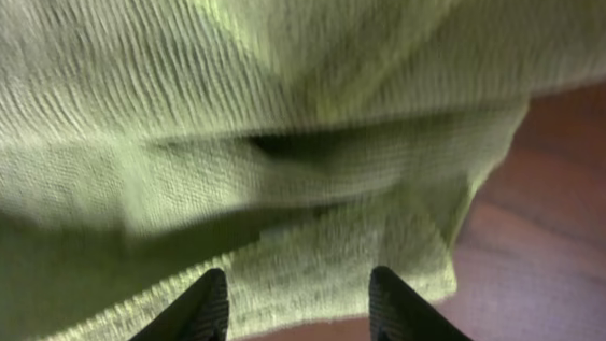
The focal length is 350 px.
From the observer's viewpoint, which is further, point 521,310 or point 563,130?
point 521,310

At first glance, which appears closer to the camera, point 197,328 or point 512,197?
point 197,328

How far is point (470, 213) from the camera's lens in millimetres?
141

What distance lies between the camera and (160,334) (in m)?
0.060

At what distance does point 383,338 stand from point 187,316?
0.046 m

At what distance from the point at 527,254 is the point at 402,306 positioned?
0.114 m

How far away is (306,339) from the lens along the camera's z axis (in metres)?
0.171

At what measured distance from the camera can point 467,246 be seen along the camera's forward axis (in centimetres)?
15.0

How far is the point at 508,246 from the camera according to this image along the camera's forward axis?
0.495 ft

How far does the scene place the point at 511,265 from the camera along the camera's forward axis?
15.6 cm

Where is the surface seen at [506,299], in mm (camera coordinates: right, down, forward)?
(96, 61, 167)

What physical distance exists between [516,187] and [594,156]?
0.095 feet

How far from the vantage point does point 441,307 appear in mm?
167

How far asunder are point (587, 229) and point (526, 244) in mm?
25

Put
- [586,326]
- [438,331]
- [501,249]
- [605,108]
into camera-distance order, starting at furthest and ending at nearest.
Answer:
[586,326] > [501,249] > [605,108] > [438,331]

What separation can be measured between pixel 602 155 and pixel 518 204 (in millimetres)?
33

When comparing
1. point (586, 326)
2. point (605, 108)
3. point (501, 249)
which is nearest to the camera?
point (605, 108)

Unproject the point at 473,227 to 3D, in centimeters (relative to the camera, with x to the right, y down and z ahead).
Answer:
(7.0, 2.3, 14.5)

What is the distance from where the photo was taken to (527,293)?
6.52 inches

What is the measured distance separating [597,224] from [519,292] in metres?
0.044

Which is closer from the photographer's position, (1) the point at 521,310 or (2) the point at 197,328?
(2) the point at 197,328

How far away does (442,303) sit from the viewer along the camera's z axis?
0.542 ft

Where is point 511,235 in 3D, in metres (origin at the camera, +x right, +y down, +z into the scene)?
(0.087, 0.027, 0.148)
